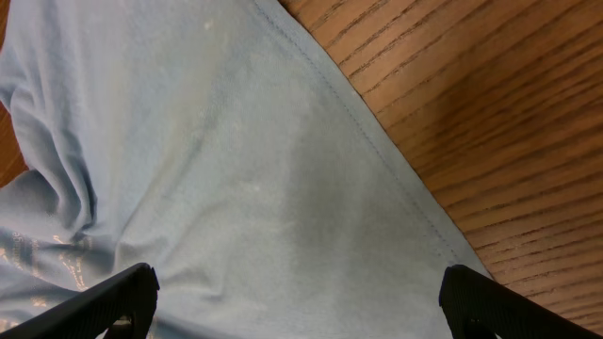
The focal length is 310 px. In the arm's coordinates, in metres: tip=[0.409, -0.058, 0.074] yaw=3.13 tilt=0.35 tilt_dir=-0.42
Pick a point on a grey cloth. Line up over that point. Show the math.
Grey cloth: pixel (220, 172)
Where the gripper would land: (346, 191)
Error right in the picture ≈ -0.081 m
Error up in the picture ≈ 0.002 m
Picture right, in the arm's axes = (cos(yaw), sin(yaw)) = (cos(3.13), sin(3.13)) = (-1.000, 0.012)
Picture up, in the arm's axes = (-sin(yaw), cos(yaw)) = (-0.012, -1.000)
Move = error right · picture right + error up · picture up = -0.081 · (-1.000, 0.012) + 0.002 · (-0.012, -1.000) = (0.081, -0.003) m
Target = tip + move = (0.409, -0.058) + (0.081, -0.003) = (0.490, -0.061) m
Length of the move = √(0.081² + (-0.003)²) = 0.081 m
Lined up before the move (within 0.02 m)? 0.081 ≥ 0.02, so no
